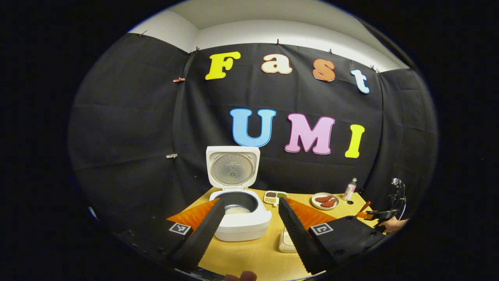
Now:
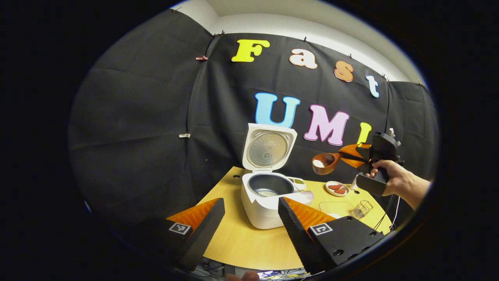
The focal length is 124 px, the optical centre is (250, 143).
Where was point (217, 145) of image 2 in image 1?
[202, 162]
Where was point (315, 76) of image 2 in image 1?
[291, 82]
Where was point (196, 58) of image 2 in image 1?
[173, 80]
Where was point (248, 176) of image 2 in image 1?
[216, 194]
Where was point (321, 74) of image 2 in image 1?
[297, 78]
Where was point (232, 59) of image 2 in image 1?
[206, 77]
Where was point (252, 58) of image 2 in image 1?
[223, 74]
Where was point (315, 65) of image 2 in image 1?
[289, 70]
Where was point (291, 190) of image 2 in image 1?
[256, 207]
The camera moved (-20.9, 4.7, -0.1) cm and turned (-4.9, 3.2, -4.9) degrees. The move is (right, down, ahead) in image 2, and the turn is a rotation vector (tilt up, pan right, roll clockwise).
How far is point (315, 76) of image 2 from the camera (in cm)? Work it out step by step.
Match in image 1: (291, 82)
Lens distortion: too large to triangulate
Depth by eye ≈ 74.3 cm
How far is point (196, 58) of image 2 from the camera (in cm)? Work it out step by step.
Match in image 1: (173, 80)
Lens distortion: too large to triangulate
Depth by eye ≈ 70.7 cm
